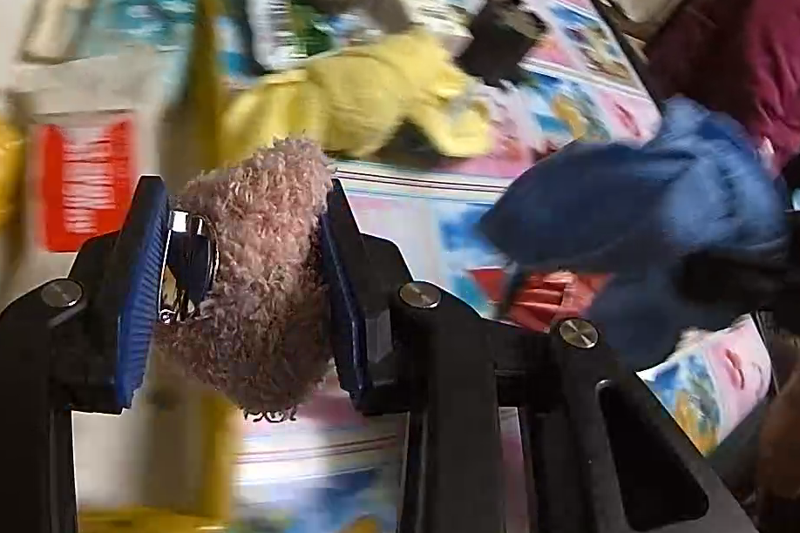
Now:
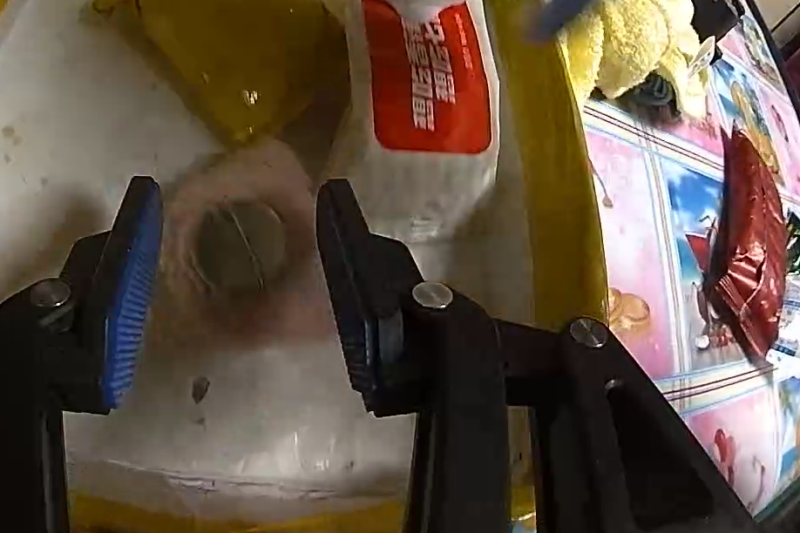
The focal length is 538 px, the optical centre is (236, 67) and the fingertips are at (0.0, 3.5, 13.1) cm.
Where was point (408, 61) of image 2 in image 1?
[68, 180]
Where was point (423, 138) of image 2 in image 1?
[79, 240]
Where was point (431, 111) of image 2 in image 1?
[91, 218]
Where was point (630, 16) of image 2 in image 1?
[351, 83]
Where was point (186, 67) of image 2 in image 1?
out of view
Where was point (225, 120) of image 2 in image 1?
out of view
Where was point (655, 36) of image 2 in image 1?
[385, 94]
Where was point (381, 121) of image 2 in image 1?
[48, 230]
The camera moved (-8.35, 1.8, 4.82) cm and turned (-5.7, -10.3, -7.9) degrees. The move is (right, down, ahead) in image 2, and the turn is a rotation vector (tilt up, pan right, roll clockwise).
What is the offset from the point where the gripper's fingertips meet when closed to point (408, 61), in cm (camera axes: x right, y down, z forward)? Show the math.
In image 1: (68, 180)
Lens distortion: small
With the camera's turn undone = (68, 180) rotated by (5.7, 10.3, 7.9) degrees = (161, 105)
Shift in x = 161 - 408 = -247 px
Pixels from centre = 161 - 236 = -75 px
Depth = (focal length * move right - pixels from centre * move ahead) / shift = (538 * (-8.35) - (-75) * 4.82) / (-247) = (-4492.3 - (-361.5)) / (-247) = -4130.8 / (-247) = 16.7 cm
Right of the camera ~ 5.5 cm
Down from the camera ~ -0.2 cm
Offset = (right, down, depth) - fingertips = (5.5, -0.2, 16.7) - (0.0, 3.5, 13.1) = (5.5, -3.7, 3.6) cm
Between the fingers? no
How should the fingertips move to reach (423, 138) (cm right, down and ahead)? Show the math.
In image 1: (79, 240)
Lens distortion: too large to triangulate
Estimated depth ~ 14.6 cm
Right of the camera ~ 5.3 cm
Down from the camera ~ 2.0 cm
Offset = (right, down, depth) - fingertips = (5.3, 2.0, 14.6) - (0.0, 3.5, 13.1) = (5.3, -1.5, 1.5) cm
Between the fingers? no
